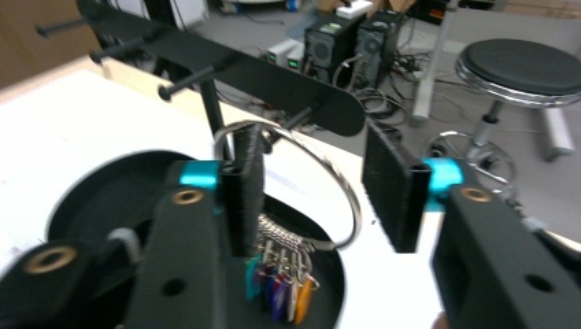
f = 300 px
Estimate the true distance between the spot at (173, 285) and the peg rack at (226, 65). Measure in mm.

142

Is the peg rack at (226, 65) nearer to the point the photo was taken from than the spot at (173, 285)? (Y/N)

N

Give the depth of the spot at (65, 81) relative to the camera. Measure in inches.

20.7

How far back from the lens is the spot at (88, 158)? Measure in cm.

38.4

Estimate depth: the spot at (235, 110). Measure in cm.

47.8

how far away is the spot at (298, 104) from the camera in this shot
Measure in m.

0.153

